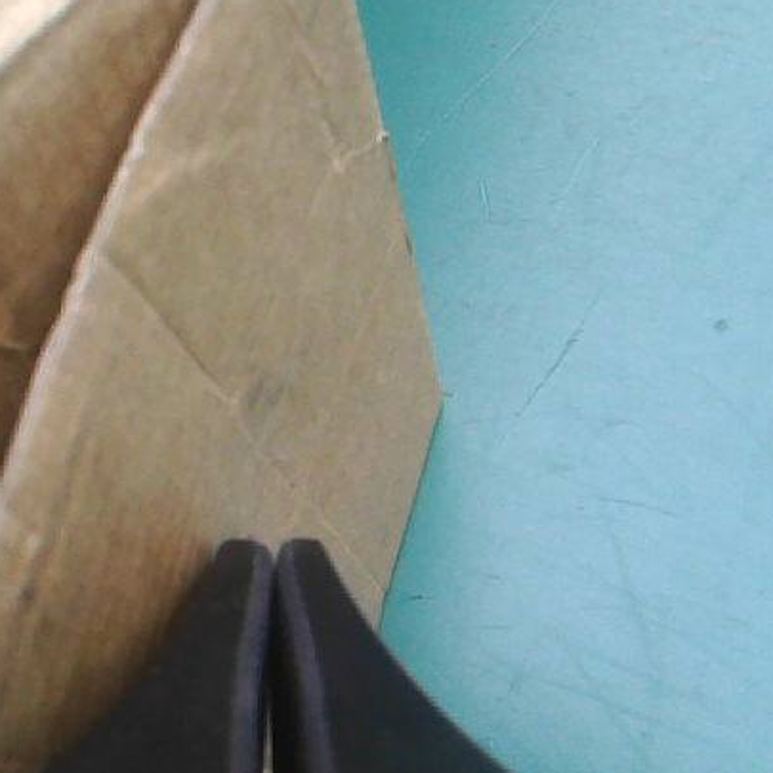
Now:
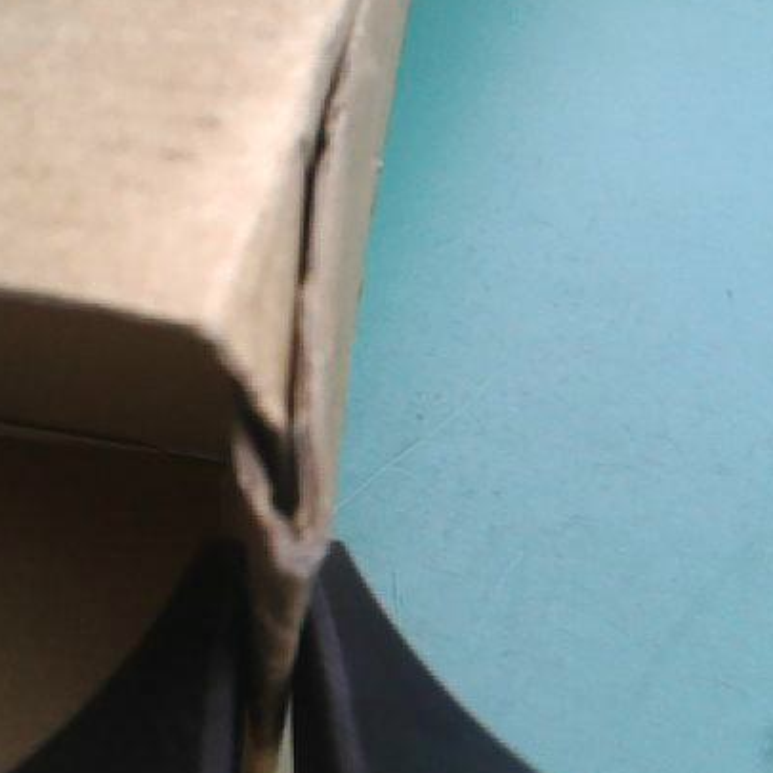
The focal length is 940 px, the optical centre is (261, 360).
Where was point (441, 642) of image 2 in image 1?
[522, 237]
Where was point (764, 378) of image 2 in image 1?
out of view
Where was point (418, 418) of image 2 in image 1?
[488, 59]
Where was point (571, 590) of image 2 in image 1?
[642, 173]
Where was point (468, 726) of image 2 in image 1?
on the gripper
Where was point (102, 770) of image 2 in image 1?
on the gripper
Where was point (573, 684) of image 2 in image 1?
[646, 247]
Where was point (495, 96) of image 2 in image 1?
out of view
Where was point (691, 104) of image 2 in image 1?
out of view
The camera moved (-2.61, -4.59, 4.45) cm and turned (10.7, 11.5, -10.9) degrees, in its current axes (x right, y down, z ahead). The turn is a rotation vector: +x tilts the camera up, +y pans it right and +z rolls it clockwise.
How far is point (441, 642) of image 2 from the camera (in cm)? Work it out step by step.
Same point in image 1: (522, 237)
Lens distortion: small
Without the rotation = (522, 237) rotated by (-10.7, -11.5, 10.9) degrees = (328, 446)
Parallax in y = 446 - 642 = -196 px
Pixels from centre = 446 - 360 = 86 px
Depth = (focal length * move down - pixels from centre * move ahead) / parallax = (940 * (-4.59) - 86 * 4.45) / (-196) = (-4314.6 - 382.7) / (-196) = -4697.3 / (-196) = 24.0 cm
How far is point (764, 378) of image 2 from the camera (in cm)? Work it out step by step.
Same point in image 1: out of view, so can't triangulate
Estimated depth: about 29.8 cm
